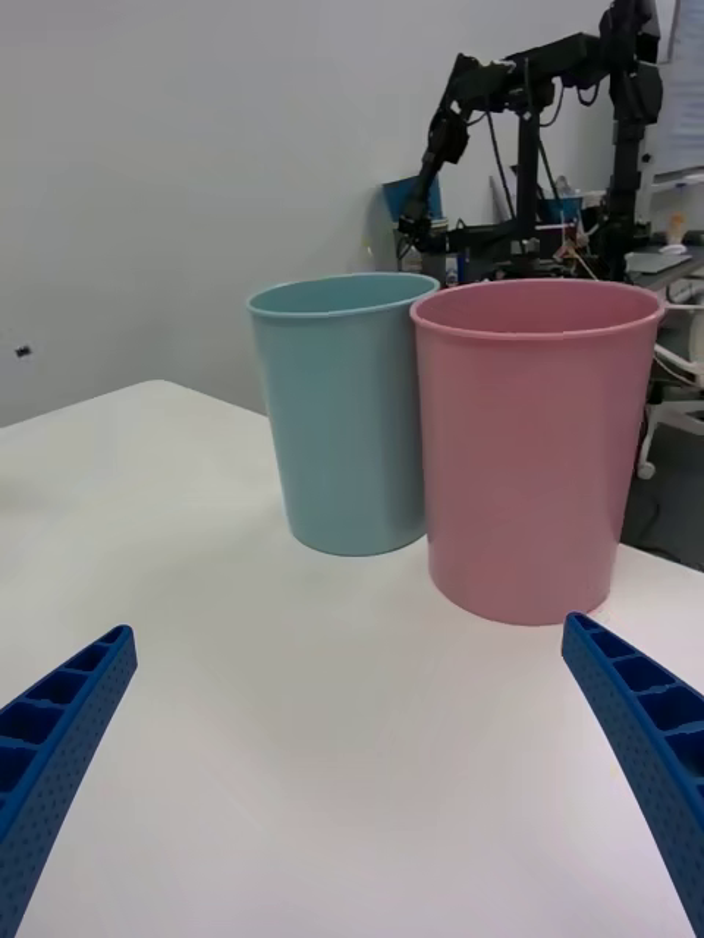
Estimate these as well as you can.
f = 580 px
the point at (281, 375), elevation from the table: 0.17 metres
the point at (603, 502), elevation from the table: 0.10 metres
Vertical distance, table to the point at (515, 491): 0.12 metres
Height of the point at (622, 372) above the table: 0.20 metres
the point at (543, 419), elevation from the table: 0.17 metres
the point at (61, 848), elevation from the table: 0.00 metres
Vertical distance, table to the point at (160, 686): 0.00 metres
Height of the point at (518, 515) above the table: 0.10 metres
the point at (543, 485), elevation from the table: 0.12 metres
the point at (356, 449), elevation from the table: 0.11 metres
